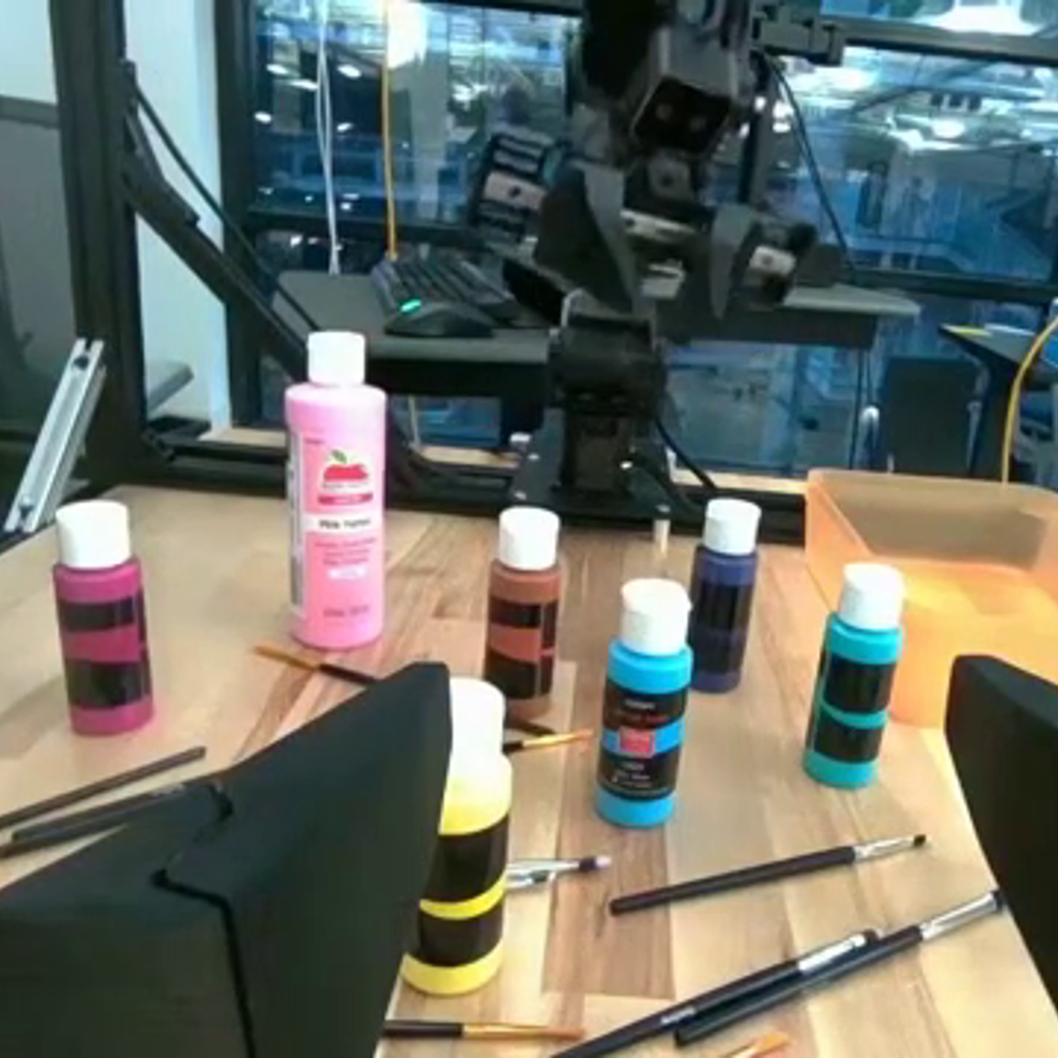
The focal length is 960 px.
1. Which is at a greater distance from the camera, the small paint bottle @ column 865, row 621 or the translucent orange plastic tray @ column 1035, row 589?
The translucent orange plastic tray.
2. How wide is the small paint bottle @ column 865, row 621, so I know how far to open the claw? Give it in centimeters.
Roughly 3.0 cm.
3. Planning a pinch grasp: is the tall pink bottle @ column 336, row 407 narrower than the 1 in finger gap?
No.
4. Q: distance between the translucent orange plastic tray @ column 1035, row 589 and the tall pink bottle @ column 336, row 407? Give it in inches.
Roughly 19.8 in.
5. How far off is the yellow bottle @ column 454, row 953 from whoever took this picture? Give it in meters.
Roughly 0.297 m.
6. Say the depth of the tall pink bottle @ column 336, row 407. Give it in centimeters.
Roughly 46.8 cm.
